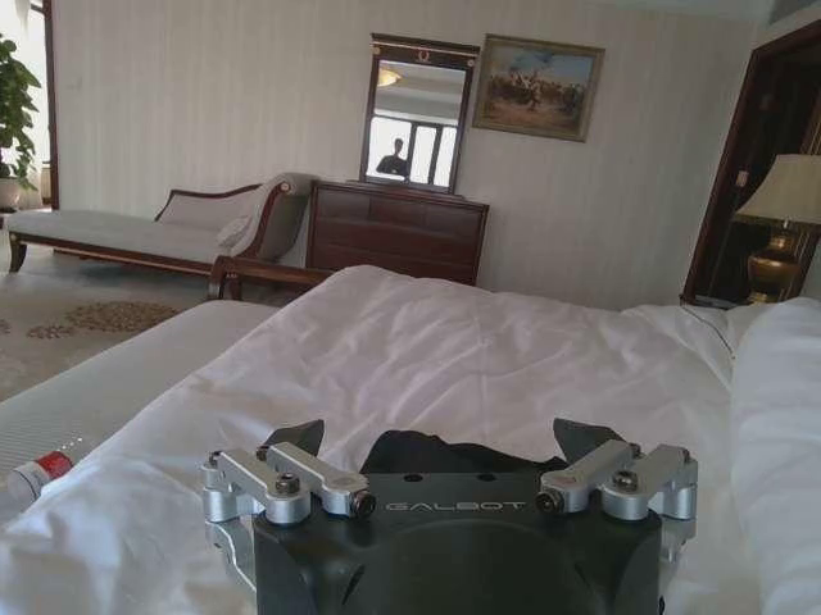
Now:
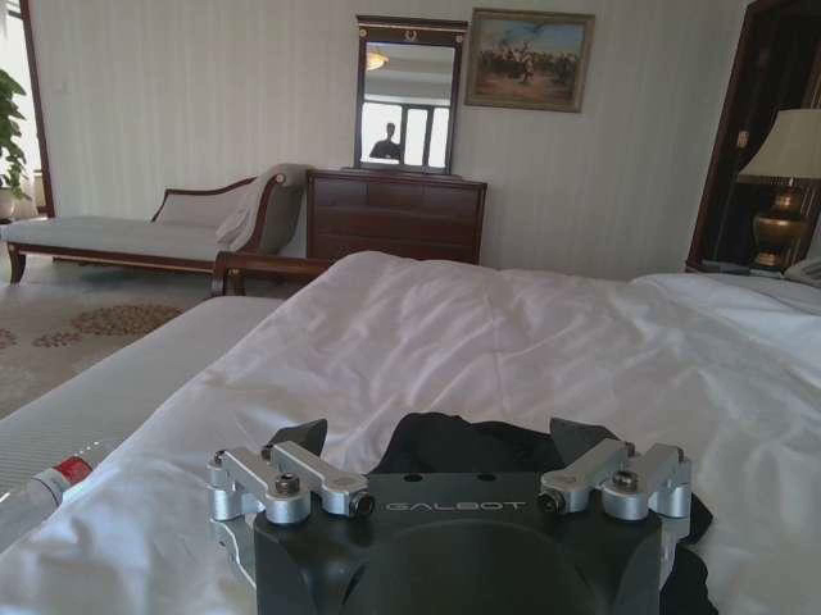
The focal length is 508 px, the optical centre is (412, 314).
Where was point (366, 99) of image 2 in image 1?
[376, 114]
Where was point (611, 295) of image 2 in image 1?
[600, 324]
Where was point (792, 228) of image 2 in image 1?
[785, 270]
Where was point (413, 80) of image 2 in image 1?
[424, 98]
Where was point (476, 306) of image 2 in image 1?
[467, 327]
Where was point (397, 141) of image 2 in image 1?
[403, 157]
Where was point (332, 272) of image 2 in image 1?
[328, 284]
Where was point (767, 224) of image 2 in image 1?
[761, 264]
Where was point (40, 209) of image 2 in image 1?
[45, 200]
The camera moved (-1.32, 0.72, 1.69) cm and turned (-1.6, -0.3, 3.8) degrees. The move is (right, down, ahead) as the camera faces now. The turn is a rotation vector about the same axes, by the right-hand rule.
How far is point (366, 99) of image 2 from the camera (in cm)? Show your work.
In image 1: (376, 114)
Lens distortion: small
Corrected for the turn = (376, 114) rotated by (1.6, 0.3, -3.8) degrees = (364, 100)
Parallax in x = 364 - 366 = -2 px, too small to triangulate
Estimated depth: about 343.4 cm
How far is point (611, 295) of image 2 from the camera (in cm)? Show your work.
In image 1: (600, 324)
Lens distortion: small
Corrected for the turn = (600, 324) rotated by (1.6, 0.3, -3.8) degrees = (603, 297)
Parallax in x = 603 - 611 = -8 px, too small to triangulate
Estimated depth: about 152.3 cm
